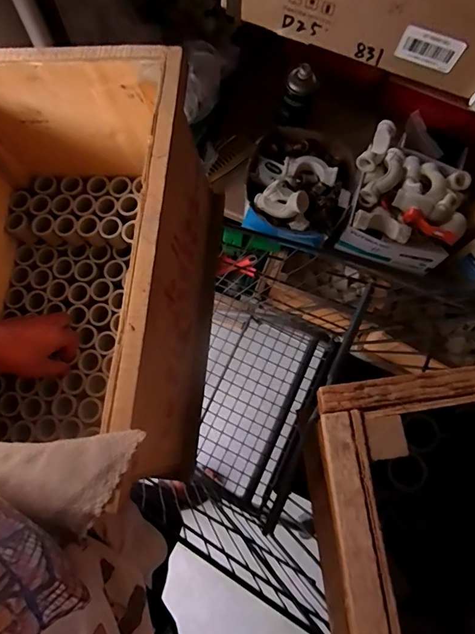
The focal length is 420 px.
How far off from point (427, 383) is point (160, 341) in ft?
0.79

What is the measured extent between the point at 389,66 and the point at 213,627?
4.643 ft

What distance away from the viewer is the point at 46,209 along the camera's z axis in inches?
22.98

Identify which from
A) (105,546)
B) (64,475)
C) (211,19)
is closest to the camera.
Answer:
(64,475)

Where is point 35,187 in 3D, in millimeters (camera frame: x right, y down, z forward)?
(-284, -182, 591)

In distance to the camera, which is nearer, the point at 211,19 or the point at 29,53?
the point at 29,53

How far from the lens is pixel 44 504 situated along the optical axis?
28.7cm

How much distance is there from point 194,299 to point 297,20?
296 millimetres

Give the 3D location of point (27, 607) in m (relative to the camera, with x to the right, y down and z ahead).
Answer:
(-0.113, 0.156, 0.225)

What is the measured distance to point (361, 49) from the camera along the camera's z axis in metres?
0.37

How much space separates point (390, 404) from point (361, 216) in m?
0.59

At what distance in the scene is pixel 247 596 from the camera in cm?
123.4

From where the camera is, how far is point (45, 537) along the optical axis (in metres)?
0.28

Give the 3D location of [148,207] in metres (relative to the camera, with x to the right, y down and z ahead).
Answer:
(-0.074, -0.090, 0.347)

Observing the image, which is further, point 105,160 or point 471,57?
point 105,160

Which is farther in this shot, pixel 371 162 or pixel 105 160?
pixel 371 162

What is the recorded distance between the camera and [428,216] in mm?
765

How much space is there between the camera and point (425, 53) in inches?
14.03

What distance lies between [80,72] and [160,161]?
15.6 cm

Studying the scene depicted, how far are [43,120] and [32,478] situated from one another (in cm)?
40.1

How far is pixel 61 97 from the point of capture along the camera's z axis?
45.2cm

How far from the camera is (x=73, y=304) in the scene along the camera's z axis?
580 millimetres

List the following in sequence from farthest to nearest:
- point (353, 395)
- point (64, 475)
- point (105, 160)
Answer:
point (105, 160)
point (64, 475)
point (353, 395)
